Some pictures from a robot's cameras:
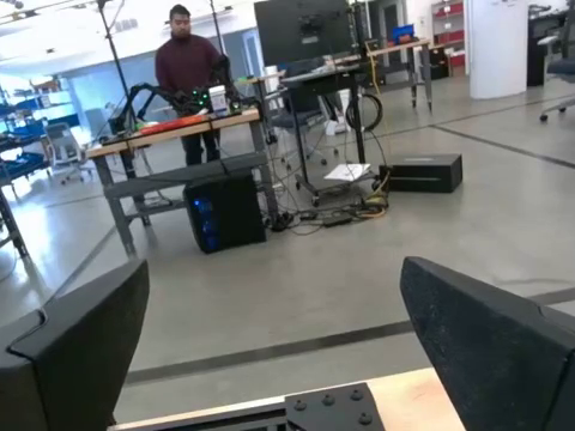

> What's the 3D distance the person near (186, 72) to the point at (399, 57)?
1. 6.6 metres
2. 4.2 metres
2
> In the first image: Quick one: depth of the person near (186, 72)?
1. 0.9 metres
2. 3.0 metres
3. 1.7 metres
2
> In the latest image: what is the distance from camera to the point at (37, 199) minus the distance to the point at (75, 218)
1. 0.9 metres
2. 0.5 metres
1
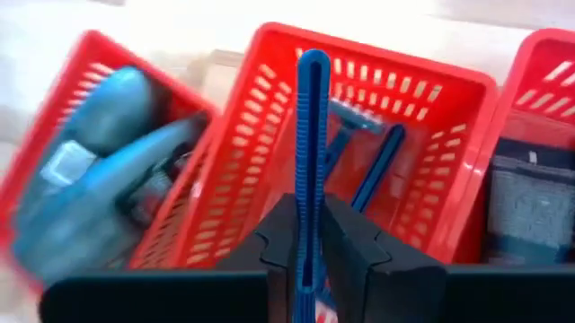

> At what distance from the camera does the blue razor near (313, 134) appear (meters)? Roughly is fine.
0.1 metres
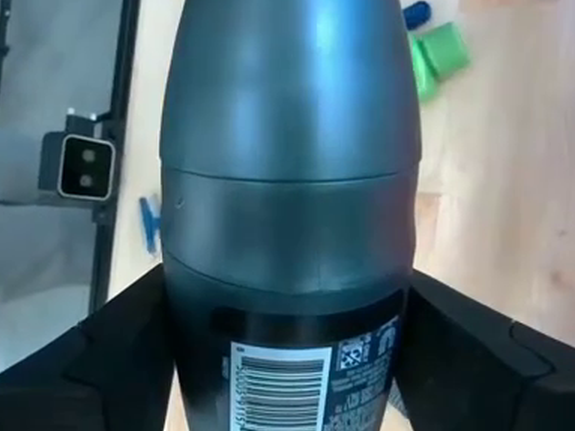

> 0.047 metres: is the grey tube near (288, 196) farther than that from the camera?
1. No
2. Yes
2
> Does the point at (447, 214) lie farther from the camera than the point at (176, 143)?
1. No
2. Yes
2
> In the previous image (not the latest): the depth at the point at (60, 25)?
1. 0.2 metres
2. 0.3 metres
2
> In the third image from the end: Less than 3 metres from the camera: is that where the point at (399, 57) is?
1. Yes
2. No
2
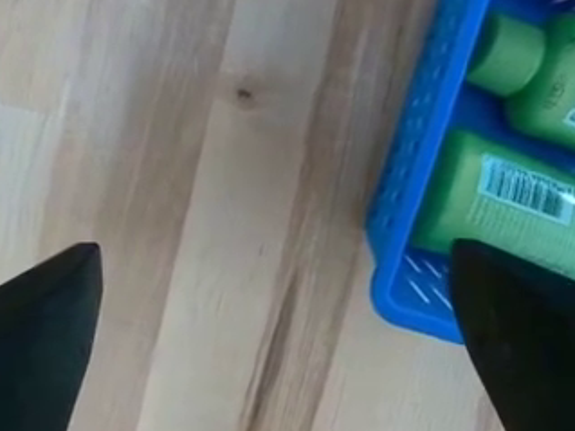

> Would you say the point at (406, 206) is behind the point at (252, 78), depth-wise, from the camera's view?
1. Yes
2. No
2
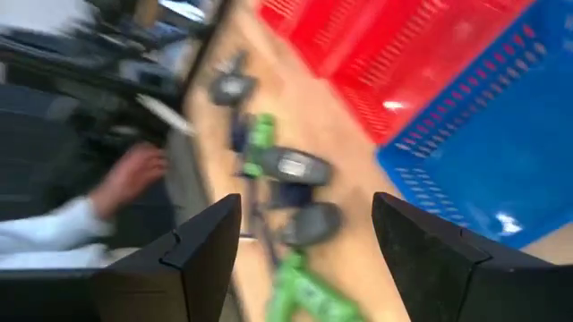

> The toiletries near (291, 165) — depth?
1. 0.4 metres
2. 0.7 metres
1
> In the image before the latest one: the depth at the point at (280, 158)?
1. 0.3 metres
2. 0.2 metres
2
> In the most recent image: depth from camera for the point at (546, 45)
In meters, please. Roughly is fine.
0.2 metres
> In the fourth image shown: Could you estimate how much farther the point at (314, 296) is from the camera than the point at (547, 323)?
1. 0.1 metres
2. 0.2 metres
1
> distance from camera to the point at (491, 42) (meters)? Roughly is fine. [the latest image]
0.2 metres
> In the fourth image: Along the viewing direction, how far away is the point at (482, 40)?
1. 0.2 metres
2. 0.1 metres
1
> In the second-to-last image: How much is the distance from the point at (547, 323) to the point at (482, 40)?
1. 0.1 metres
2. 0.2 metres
1
